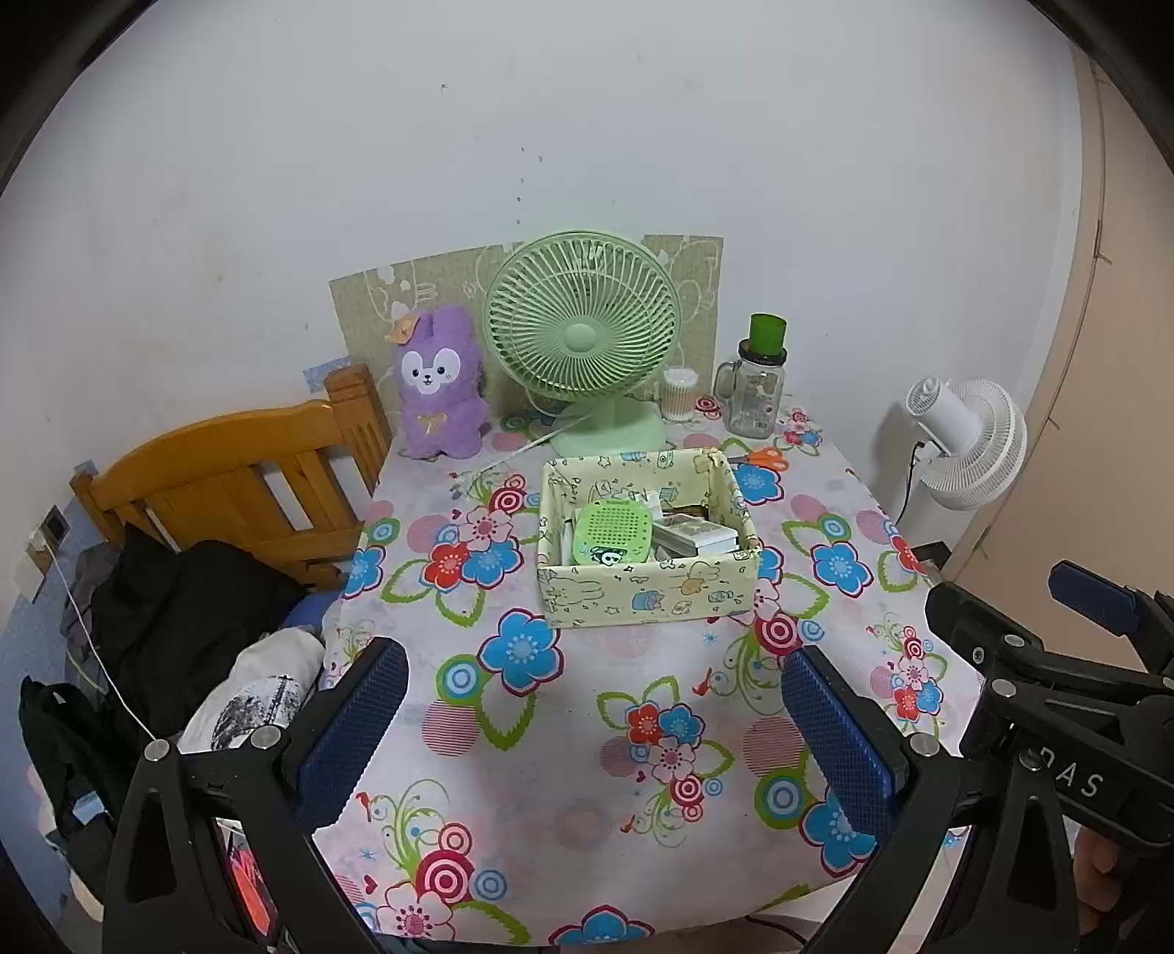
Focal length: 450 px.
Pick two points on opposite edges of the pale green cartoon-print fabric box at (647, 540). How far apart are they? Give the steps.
True span ≈ 18.1 cm
Endpoints: (641, 452), (654, 622)
Span in pixels = √((654 - 641)² + (622 - 452)²) = 170 px
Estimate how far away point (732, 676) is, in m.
0.393
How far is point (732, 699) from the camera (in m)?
0.376
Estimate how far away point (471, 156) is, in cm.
45.0
